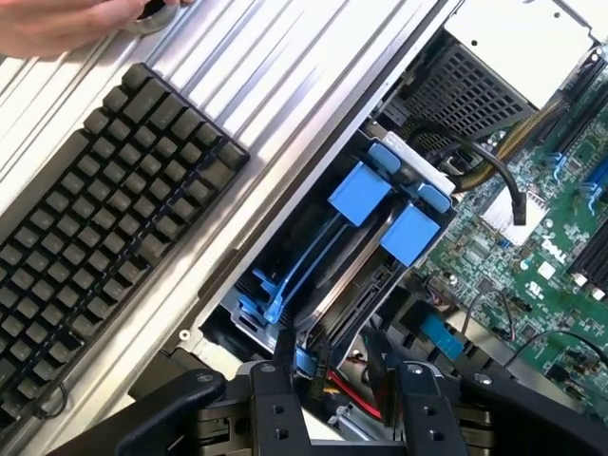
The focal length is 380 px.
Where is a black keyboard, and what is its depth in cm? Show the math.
Pixel: (153, 163)
Edge pixels: (30, 211), (129, 295)
Span in pixels = √((129 − 30)² + (295 − 211)²) = 130 px
Real span ≈ 10.4 cm
Depth = focal length × real span ÷ span in pixels = 380 × 10.4 ÷ 130 = 30.4 cm
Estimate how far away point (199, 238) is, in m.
0.331
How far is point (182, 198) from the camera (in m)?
0.299
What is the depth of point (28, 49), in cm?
29.9
